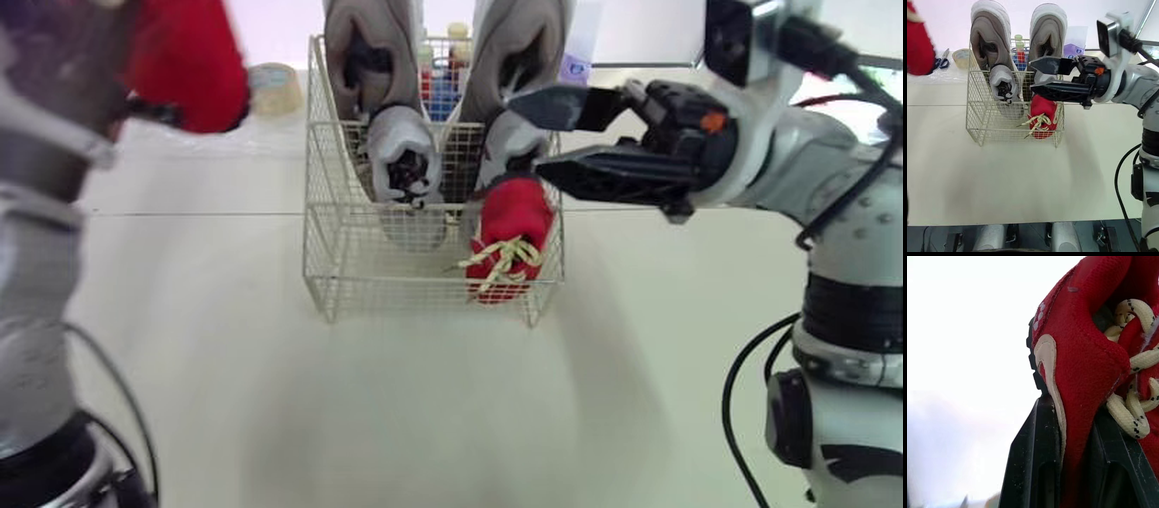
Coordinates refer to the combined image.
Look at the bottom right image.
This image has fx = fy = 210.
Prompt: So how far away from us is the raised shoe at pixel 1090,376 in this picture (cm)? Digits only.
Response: 6.2

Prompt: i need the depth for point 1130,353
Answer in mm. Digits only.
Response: 73

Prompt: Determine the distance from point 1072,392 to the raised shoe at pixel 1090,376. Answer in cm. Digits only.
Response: 0.8

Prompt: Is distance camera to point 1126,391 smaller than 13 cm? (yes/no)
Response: Yes.

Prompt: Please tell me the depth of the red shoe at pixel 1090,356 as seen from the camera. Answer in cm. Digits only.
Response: 6.2

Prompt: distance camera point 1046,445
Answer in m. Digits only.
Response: 0.061

